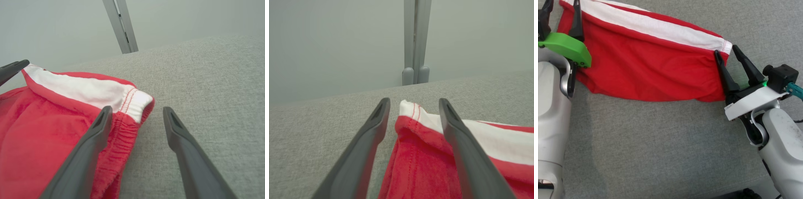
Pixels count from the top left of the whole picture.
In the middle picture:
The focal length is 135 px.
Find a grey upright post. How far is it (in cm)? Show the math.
Pixel: (418, 41)
Edges: (404, 42), (426, 42)
Span in pixels = 426 - 404 = 22 px
Real span ~ 7.4 cm
Depth = focal length * real span / span in pixels = 135 * 7.4 / 22 = 45.4 cm
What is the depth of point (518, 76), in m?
0.258
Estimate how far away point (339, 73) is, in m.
0.424
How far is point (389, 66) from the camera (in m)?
0.462
